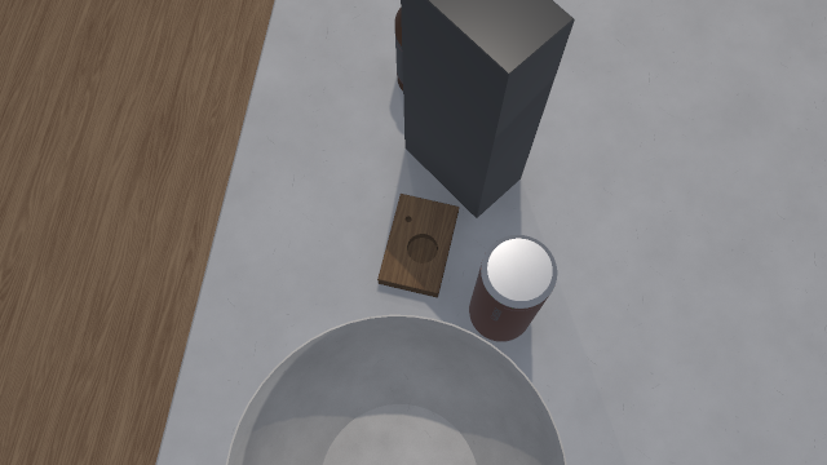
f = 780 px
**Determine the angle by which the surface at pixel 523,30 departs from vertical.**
90 degrees.

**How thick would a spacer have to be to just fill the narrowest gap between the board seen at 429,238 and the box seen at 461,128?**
0.8 cm.

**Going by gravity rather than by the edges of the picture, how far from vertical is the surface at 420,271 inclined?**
90 degrees.

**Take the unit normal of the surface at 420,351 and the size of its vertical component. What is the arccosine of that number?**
67 degrees.

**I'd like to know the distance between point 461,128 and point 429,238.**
13.7 cm.

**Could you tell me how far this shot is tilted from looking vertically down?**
18 degrees.

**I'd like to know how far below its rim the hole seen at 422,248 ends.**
1.1 cm.

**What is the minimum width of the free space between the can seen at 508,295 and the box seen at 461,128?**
5.9 cm.

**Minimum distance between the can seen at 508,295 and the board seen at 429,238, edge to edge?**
2.7 cm.

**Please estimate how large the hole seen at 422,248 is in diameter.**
2.6 cm.

